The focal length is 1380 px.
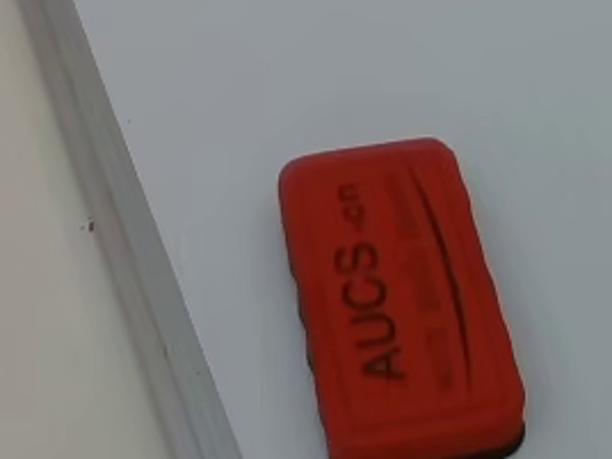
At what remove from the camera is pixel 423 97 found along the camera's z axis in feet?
1.275

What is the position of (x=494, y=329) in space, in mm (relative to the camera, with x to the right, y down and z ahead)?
(44, 23, 323)

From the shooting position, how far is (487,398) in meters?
0.314

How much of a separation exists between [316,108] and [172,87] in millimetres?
40

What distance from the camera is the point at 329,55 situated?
40.0 cm

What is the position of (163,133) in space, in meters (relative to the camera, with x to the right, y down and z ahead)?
(-0.038, -0.026, 0.387)

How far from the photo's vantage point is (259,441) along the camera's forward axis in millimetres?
327

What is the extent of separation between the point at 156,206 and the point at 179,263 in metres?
0.020

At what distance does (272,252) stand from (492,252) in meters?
0.056

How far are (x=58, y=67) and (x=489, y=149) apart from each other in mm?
122

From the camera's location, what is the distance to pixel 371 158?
35.4 cm

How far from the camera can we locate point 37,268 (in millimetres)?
364

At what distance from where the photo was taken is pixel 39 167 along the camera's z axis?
38.4 cm

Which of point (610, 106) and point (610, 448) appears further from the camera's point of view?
point (610, 106)

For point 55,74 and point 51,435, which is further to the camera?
point 55,74

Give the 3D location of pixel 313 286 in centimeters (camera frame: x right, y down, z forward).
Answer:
(0.2, 1.4, 33.2)

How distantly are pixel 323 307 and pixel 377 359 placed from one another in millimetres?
19

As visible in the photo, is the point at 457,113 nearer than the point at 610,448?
No

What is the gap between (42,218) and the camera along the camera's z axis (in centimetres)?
37.4

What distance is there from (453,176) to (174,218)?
74 mm

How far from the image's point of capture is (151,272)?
360 millimetres
